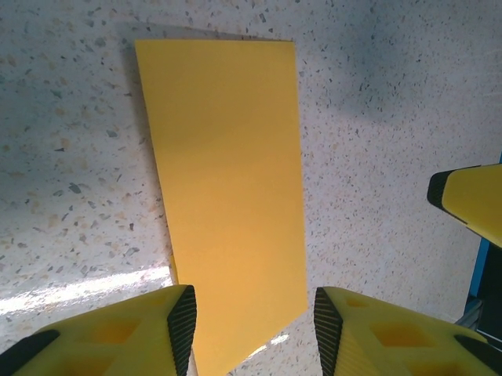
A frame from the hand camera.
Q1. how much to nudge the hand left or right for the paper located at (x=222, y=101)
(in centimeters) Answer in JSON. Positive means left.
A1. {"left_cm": 1.7}

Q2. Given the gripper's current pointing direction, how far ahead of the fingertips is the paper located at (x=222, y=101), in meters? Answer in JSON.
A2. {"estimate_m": 0.090}

